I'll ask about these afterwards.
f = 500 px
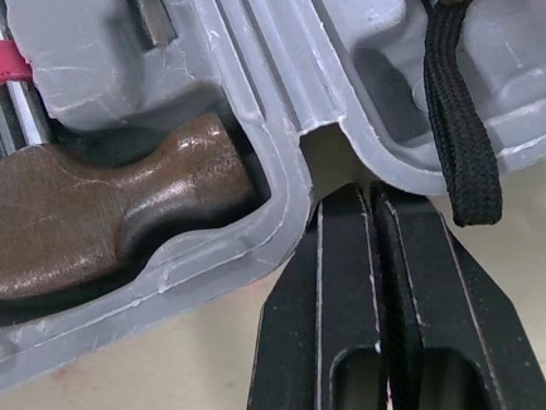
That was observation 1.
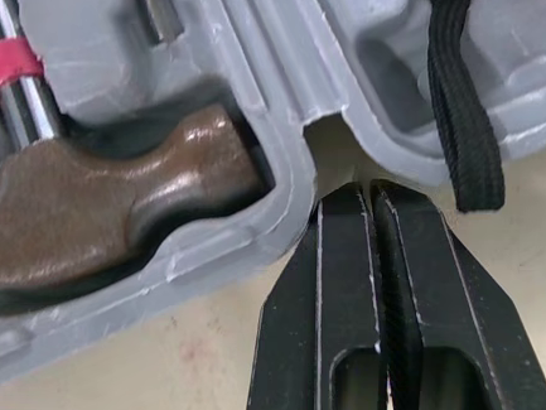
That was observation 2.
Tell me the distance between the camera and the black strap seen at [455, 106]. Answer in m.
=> 0.075 m.
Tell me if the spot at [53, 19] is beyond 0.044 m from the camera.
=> Yes.
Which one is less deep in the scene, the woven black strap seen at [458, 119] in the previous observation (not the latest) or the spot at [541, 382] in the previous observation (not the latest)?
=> The spot at [541, 382] in the previous observation (not the latest).
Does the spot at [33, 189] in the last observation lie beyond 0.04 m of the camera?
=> Yes.
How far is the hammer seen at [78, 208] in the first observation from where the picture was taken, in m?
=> 0.089 m.
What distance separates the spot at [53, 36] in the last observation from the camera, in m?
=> 0.095 m.
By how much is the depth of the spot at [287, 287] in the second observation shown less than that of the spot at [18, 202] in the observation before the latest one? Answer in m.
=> 0.020 m.
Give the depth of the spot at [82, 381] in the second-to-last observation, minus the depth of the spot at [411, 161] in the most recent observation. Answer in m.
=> 0.028 m.
